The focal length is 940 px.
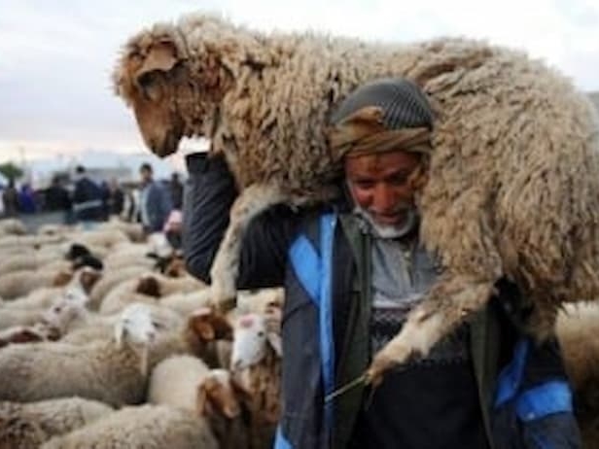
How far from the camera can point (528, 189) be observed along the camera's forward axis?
1.72m

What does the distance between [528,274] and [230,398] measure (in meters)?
3.19

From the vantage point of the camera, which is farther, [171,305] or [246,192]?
[171,305]

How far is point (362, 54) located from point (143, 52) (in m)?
0.45

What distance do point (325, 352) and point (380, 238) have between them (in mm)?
262

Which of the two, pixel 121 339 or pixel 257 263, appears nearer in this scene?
pixel 257 263

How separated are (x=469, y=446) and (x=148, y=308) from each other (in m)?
4.59

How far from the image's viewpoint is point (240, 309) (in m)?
6.35

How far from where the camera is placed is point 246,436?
492 cm

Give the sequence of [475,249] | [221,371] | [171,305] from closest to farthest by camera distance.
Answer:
1. [475,249]
2. [221,371]
3. [171,305]

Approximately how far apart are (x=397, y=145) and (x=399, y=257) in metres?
0.26

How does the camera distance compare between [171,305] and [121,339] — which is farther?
[171,305]

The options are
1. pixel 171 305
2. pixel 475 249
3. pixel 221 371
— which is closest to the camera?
pixel 475 249

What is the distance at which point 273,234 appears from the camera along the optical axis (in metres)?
2.00

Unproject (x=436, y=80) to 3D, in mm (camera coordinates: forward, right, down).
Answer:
(1877, 273, -288)

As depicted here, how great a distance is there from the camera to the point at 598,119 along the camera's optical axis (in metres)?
1.81

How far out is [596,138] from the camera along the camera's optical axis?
176 cm

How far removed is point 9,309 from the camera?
7918mm

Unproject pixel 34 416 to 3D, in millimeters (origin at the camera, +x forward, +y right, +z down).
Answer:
(4513, -1278, 926)

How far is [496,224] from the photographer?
5.83 feet

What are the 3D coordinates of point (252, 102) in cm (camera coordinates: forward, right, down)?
(189, -9, -25)

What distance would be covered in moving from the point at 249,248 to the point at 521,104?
629 mm

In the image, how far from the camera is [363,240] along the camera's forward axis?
6.38 feet
